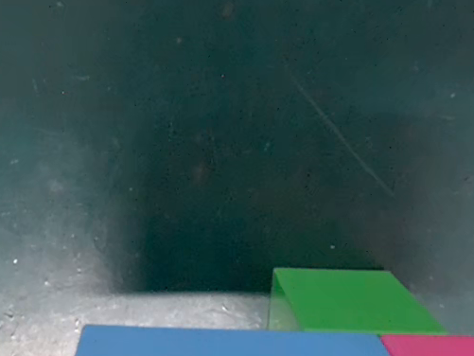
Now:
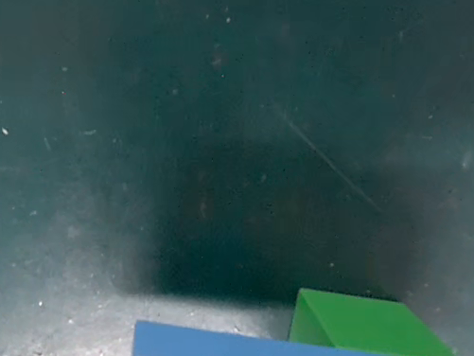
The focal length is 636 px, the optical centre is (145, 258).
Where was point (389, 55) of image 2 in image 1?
[414, 22]
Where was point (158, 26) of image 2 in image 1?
out of view
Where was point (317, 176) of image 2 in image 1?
[325, 149]
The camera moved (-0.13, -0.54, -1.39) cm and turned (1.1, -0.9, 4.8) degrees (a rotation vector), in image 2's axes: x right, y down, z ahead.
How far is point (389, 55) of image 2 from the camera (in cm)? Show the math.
Match in image 1: (414, 22)
Lens distortion: small, but non-square pixels can throw off triangulation
Depth ≈ 16.6 cm
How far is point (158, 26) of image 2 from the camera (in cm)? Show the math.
Match in image 1: out of view, so can't triangulate
Depth ≈ 16.4 cm
